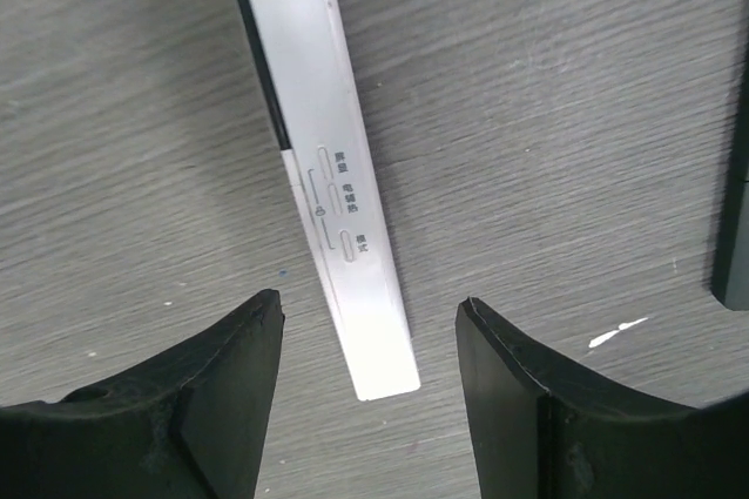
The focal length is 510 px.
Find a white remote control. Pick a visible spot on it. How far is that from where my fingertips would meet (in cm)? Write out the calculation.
Where the fingertips would meet: at (368, 308), depth ≈ 14.9 cm
White remote control: at (290, 11), depth ≈ 12.8 cm
Forward = object depth − fingertip depth = 12.8 − 14.9 = -2.1 cm
Right of the fingertips ≈ -1.9 cm
Down from the fingertips ≈ -7.7 cm
Total distance = √(forward² + right² + down²) = √((-2.1)² + (-1.9)² + (-7.7)²) = 8.2 cm
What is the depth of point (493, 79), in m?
0.166
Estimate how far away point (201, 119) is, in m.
0.169
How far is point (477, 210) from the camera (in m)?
0.188
